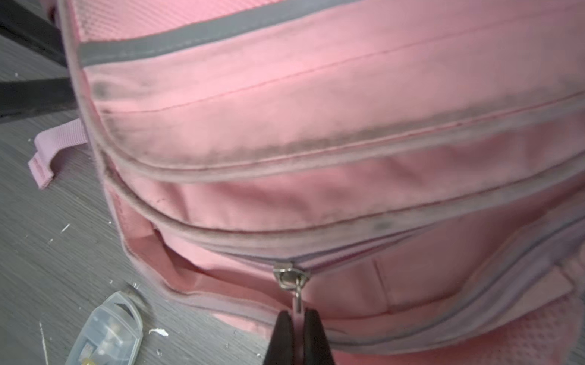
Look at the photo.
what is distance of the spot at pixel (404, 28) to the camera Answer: 3.2 in
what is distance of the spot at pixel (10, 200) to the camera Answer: 9.0 in
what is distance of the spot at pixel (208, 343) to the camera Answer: 7.4 in
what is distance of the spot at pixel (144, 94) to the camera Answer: 3.7 in
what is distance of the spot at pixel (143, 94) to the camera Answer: 3.7 in
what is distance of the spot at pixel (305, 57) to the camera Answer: 3.3 in
